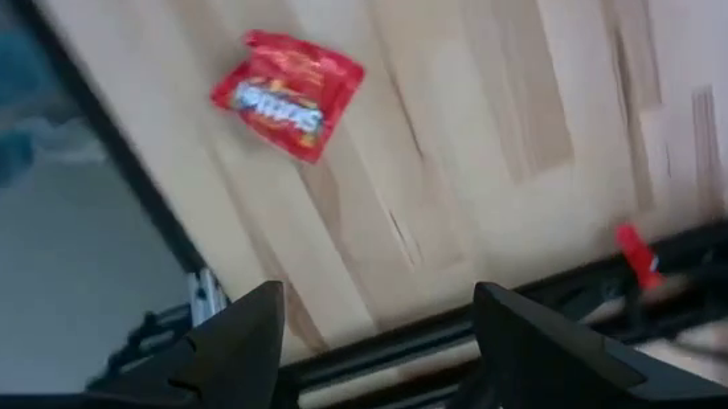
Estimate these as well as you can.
### How much distance separates the camera from the red packet @ (289, 89) in mm?
267 mm.

### Grasp planning: width of the red packet @ (289, 89) in mm?
67 mm.

